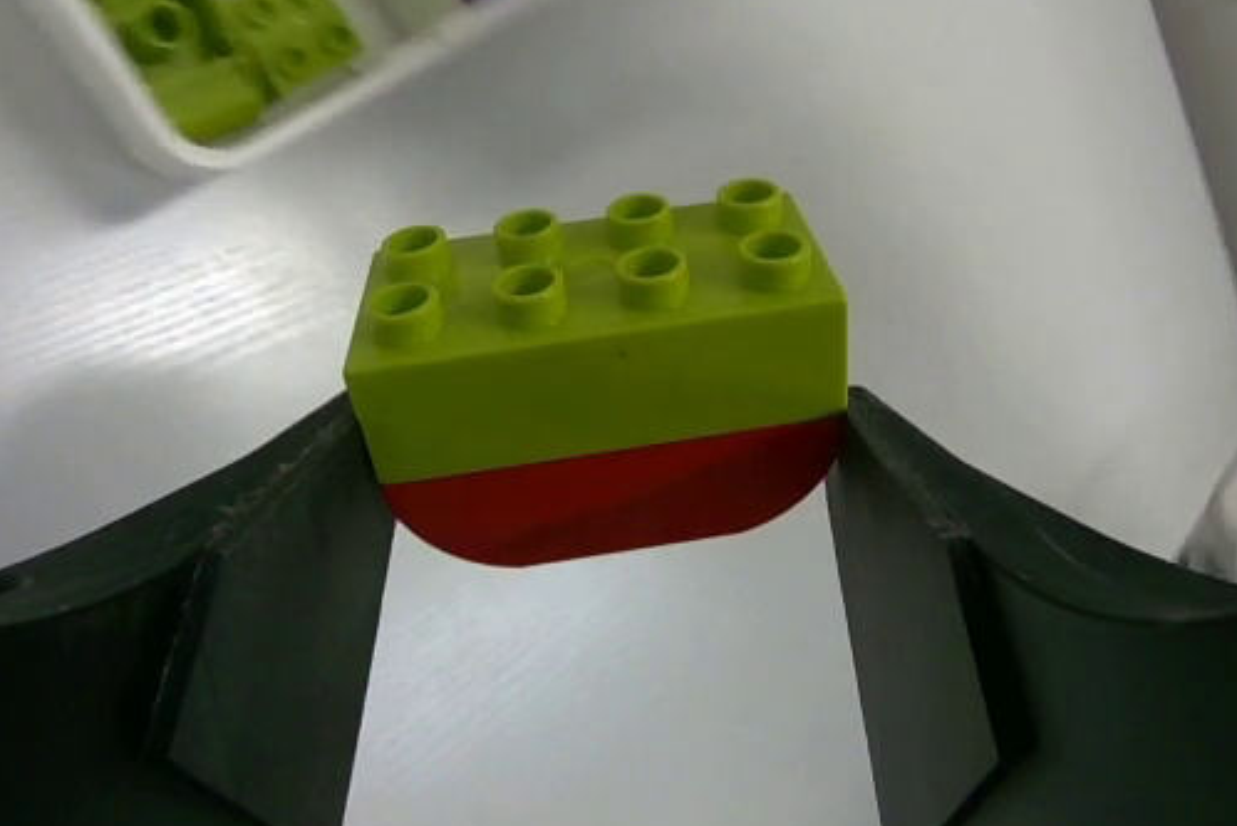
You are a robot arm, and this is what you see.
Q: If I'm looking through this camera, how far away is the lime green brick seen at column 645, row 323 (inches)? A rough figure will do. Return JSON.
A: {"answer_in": 5}
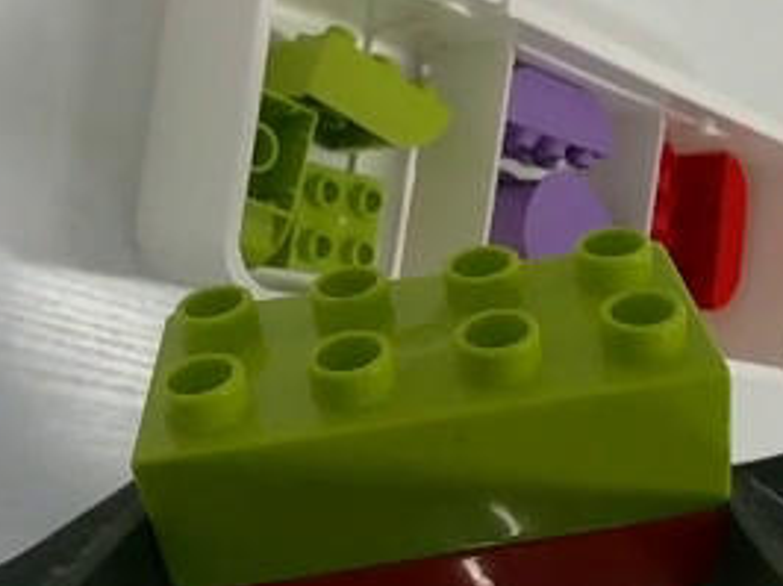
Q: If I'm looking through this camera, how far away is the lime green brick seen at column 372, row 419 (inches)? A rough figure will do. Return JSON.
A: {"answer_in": 5}
